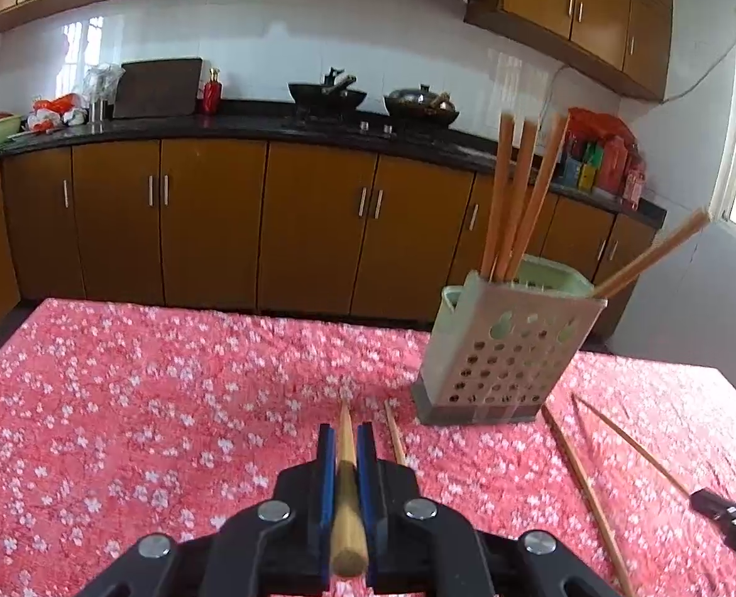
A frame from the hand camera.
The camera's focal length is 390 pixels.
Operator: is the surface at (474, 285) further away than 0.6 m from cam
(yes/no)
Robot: no
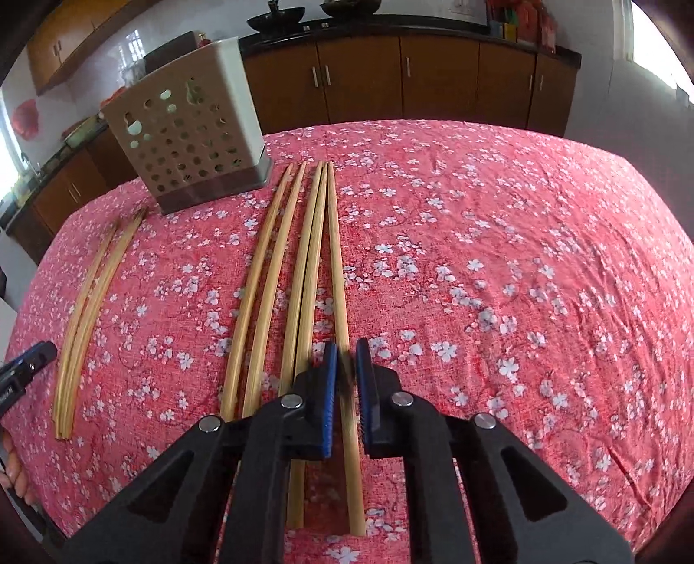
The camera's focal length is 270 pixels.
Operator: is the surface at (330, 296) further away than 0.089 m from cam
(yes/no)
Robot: yes
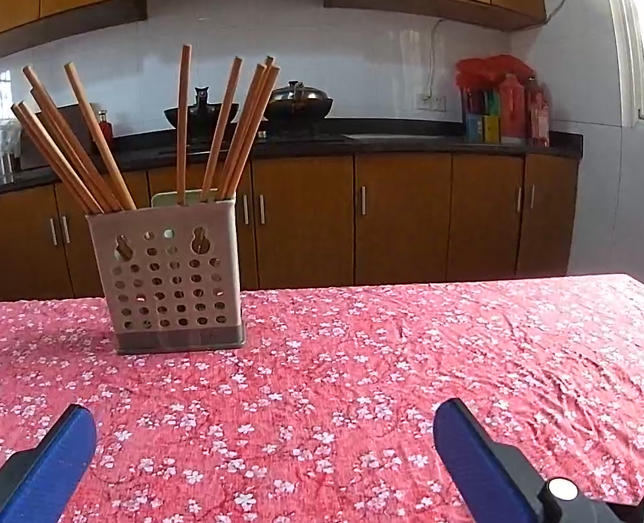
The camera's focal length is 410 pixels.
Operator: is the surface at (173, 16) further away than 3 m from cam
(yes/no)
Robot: no
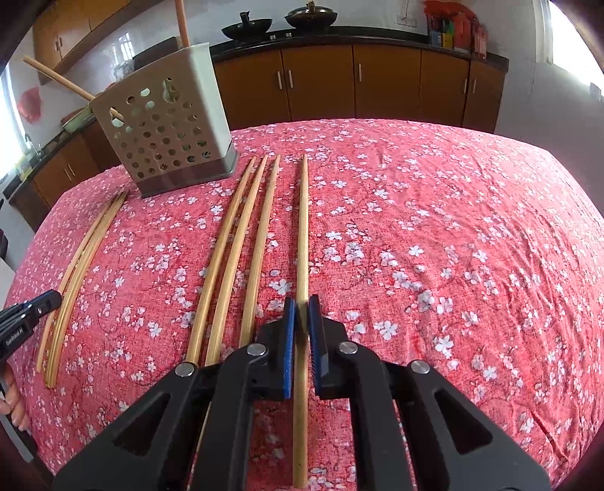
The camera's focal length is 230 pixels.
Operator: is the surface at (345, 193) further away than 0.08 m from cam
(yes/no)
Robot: yes
